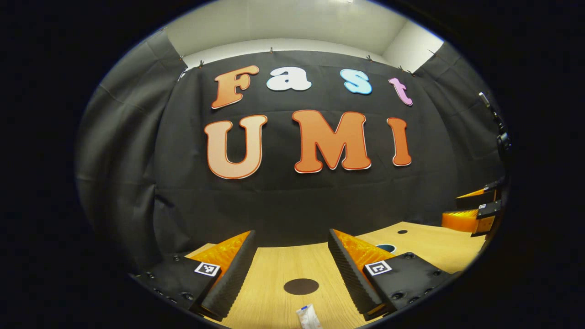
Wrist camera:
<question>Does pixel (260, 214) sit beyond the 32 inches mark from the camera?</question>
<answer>no</answer>
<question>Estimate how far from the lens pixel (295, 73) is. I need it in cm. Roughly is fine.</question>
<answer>It's roughly 58 centimetres from the lens.</answer>
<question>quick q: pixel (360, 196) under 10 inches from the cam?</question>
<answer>no</answer>
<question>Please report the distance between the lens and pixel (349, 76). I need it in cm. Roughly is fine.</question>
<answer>Around 60 centimetres.</answer>
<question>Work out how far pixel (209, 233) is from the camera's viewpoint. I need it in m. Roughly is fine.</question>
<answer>0.53 metres from the camera.</answer>
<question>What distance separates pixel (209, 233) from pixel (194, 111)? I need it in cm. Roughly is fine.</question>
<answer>Approximately 67 centimetres.</answer>
